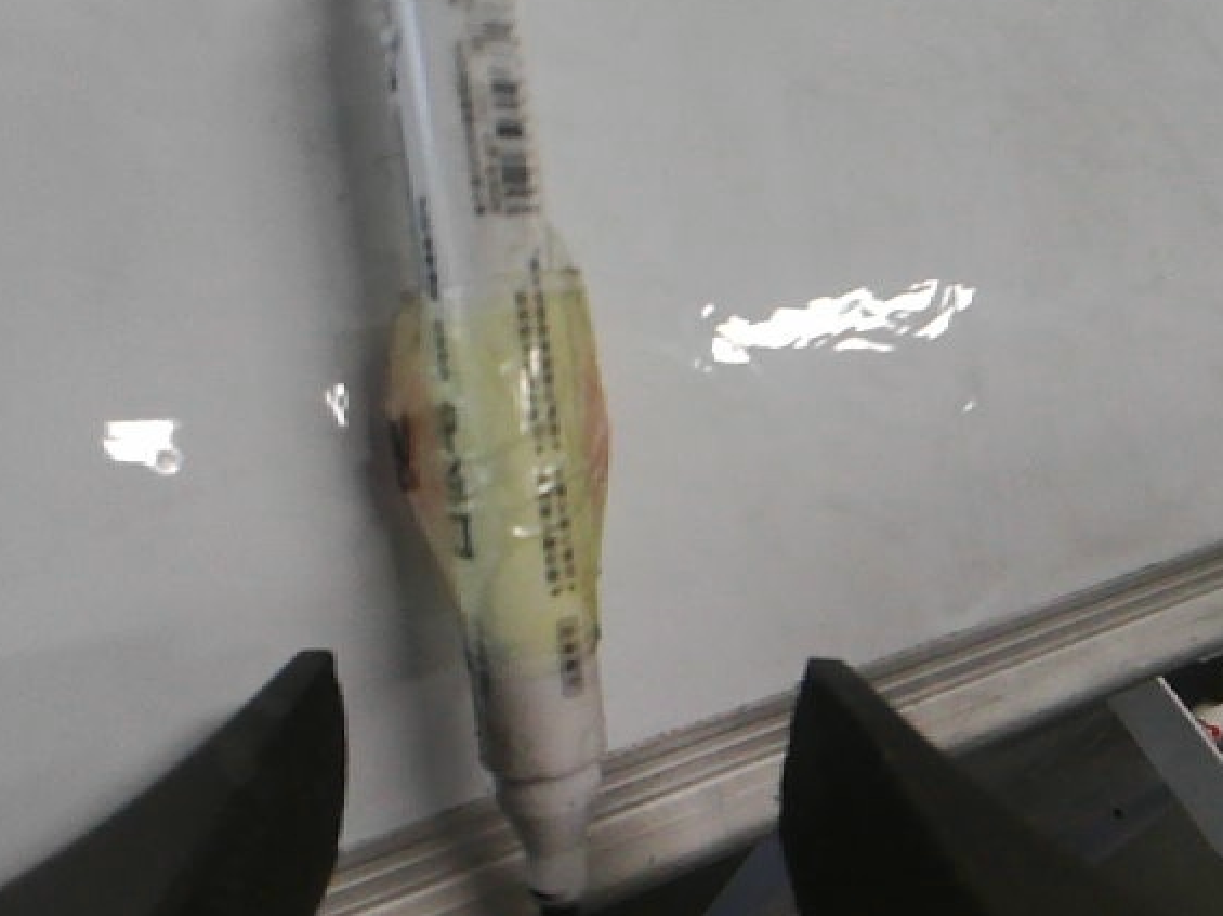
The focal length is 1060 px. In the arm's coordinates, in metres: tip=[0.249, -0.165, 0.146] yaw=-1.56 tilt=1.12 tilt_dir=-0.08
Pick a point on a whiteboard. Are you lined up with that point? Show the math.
Whiteboard: pixel (137, 161)
Where the gripper would land if lowered vertically: (542, 789)
Gap right in the image: about -0.057 m
Gap up in the image: about 0.048 m
Image right, in the arm's axes = (cos(yaw), sin(yaw)) = (cos(-1.56), sin(-1.56)) = (0.011, -1.000)
Image up, in the arm's axes = (-sin(yaw), cos(yaw)) = (1.000, 0.011)
Move = gap right * image right + gap up * image up = -0.057 * (0.011, -1.000) + 0.048 * (1.000, 0.011) = (0.047, 0.058) m
New position = tip + move = (0.249, -0.165) + (0.047, 0.058) = (0.296, -0.107) m
Length of the move = sqrt(0.047^2 + 0.058^2) = 0.075 m
Lined up (within 0.02 m)? 0.075 >= 0.02, so no
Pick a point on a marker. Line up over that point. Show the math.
Marker: pixel (494, 403)
Where the gripper would land if lowered vertically: (542, 789)
Gap right in the image: about -0.014 m
Gap up in the image: about 0.028 m
Image right, in the arm's axes = (cos(yaw), sin(yaw)) = (cos(-1.56), sin(-1.56)) = (0.011, -1.000)
Image up, in the arm's axes = (-sin(yaw), cos(yaw)) = (1.000, 0.011)
Move = gap right * image right + gap up * image up = -0.014 * (0.011, -1.000) + 0.028 * (1.000, 0.011) = (0.028, 0.014) m
New position = tip + move = (0.249, -0.165) + (0.028, 0.014) = (0.277, -0.151) m
Length of the move = sqrt(0.028^2 + 0.014^2) = 0.031 m
Lined up before moving (within 0.02 m)? 0.031 >= 0.02, so no
